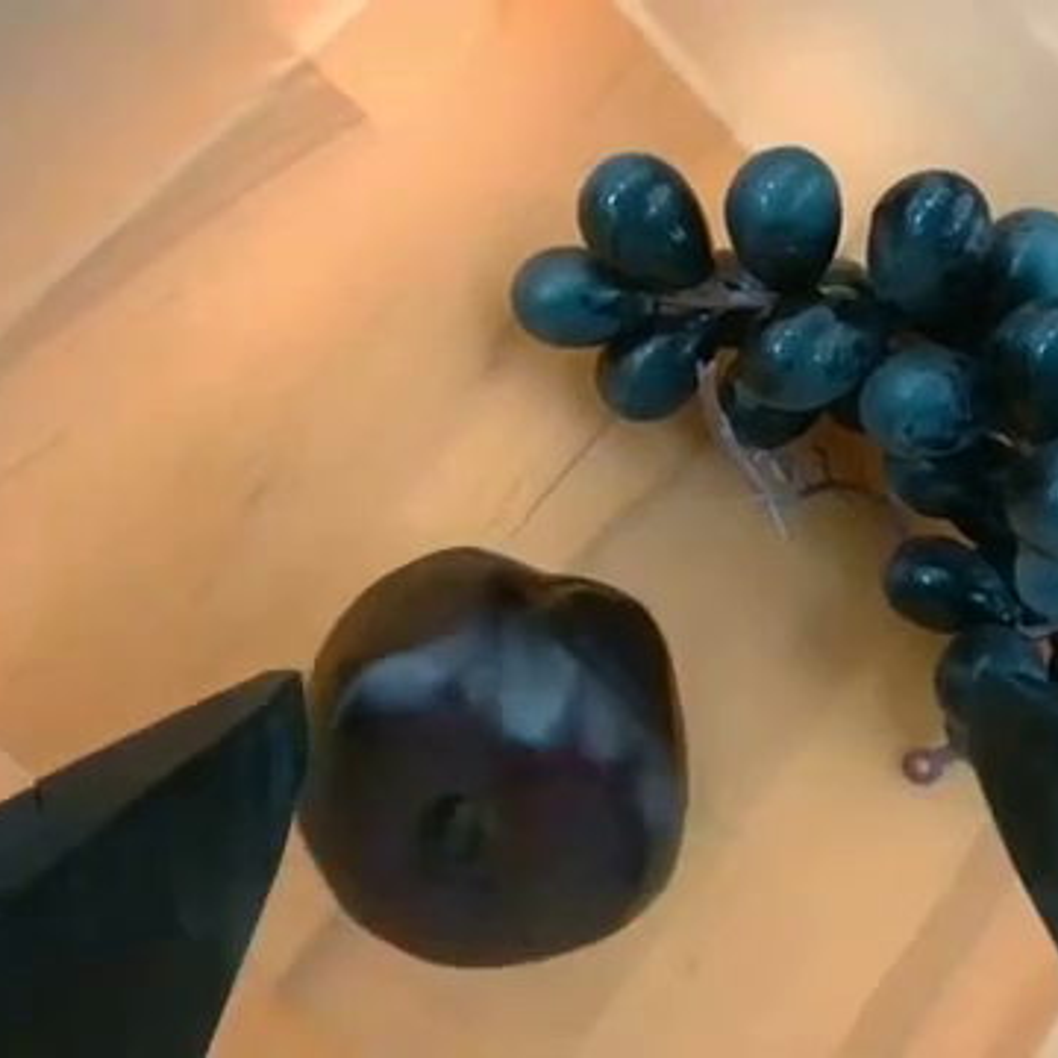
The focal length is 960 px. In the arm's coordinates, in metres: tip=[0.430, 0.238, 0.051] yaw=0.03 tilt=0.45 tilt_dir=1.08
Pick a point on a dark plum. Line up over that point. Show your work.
Dark plum: pixel (492, 759)
Where the gripper would land: (609, 689)
Error right in the picture ≈ -0.015 m
Error up in the picture ≈ -0.009 m
Picture right, in the arm's axes = (cos(yaw), sin(yaw)) = (cos(0.03), sin(0.03)) = (1.000, 0.030)
Picture up, in the arm's axes = (-sin(yaw), cos(yaw)) = (-0.030, 1.000)
Move = error right × picture right + error up × picture up = -0.015 × (1.000, 0.030) + (-0.009) × (-0.030, 1.000) = (-0.015, -0.009) m
New position = tip + move = (0.430, 0.238) + (-0.015, -0.009) = (0.415, 0.229) m
Distance to move = √((-0.015)² + (-0.009)²) = 0.017 m
Already lined up (within 0.02 m)? 0.017 < 0.02, so yes
